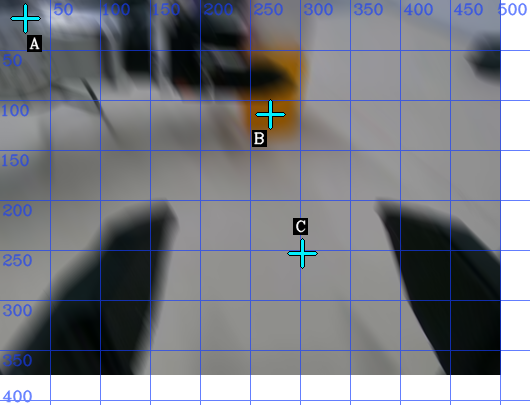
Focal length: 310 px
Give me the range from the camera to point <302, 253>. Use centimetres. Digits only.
22.5

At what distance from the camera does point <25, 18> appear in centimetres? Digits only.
22.5

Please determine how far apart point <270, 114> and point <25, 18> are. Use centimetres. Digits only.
21.4

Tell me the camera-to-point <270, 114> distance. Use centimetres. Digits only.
31.4

